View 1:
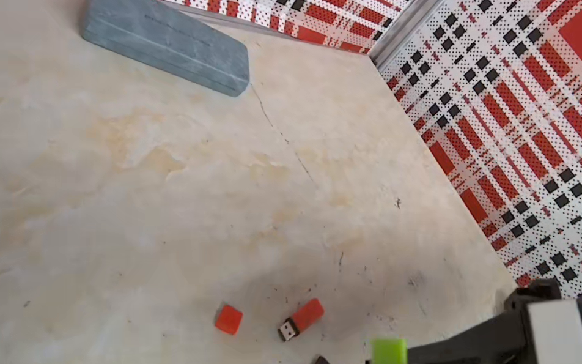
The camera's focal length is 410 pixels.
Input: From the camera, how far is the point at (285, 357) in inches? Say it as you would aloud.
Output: fifteen inches
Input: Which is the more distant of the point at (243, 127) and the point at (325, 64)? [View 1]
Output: the point at (325, 64)
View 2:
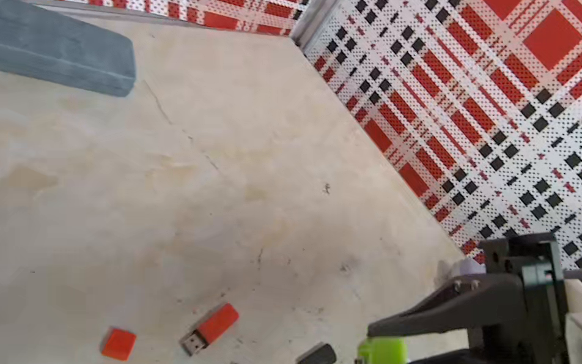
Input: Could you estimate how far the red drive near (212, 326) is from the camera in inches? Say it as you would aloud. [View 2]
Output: fifteen inches
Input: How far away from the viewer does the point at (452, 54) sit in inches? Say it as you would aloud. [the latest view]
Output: twenty-eight inches
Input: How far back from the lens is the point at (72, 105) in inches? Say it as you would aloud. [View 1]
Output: sixteen inches
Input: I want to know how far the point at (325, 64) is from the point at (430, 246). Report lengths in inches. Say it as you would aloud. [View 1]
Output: thirteen inches
